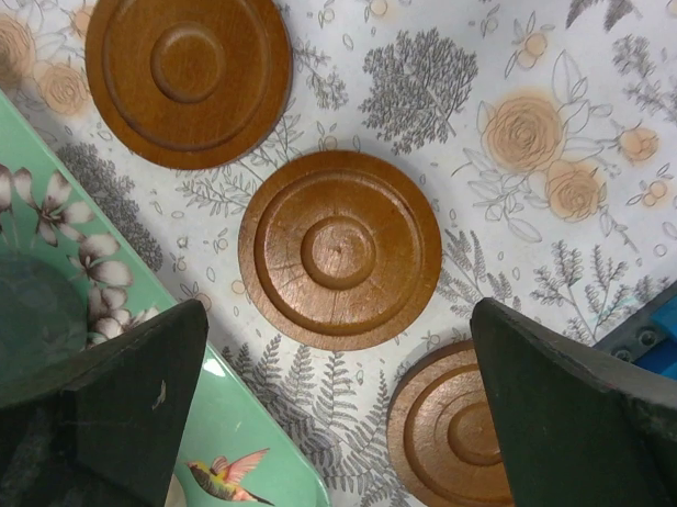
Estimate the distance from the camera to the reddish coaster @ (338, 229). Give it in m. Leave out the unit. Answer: 0.256
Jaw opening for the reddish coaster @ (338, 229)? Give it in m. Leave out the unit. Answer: 0.108
